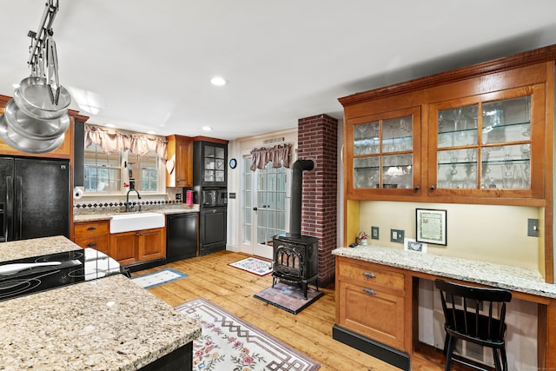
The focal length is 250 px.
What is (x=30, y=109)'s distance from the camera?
144cm

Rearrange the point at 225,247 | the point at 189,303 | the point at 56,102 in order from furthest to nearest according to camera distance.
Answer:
1. the point at 225,247
2. the point at 189,303
3. the point at 56,102

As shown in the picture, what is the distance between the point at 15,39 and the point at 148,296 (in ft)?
6.70

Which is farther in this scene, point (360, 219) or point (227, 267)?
point (227, 267)

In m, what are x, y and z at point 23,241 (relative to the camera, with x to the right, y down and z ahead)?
(-2.19, 0.49, 2.18)

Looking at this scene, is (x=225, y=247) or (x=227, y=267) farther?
(x=225, y=247)

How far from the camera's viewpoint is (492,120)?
75.3 inches

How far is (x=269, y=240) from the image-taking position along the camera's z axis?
16.3ft

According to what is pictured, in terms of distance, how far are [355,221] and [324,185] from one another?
1041 mm

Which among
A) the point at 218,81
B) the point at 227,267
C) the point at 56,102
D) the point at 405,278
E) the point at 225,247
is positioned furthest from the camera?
the point at 225,247

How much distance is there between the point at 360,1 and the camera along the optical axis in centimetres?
140

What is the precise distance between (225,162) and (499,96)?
4.74 metres

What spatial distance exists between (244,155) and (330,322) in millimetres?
3664

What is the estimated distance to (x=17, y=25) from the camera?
5.28ft

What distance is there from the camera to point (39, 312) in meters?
1.05

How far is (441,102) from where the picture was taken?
2059mm

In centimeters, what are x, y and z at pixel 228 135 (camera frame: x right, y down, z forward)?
(-99, -101, 508)

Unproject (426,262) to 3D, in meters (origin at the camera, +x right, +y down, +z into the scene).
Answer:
(1.23, 0.64, 2.08)

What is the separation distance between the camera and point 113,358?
2.52 ft

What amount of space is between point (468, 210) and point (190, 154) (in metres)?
4.72

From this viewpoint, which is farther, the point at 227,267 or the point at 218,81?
the point at 227,267

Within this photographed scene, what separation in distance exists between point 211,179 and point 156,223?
1440mm

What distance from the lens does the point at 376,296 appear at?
86.4 inches
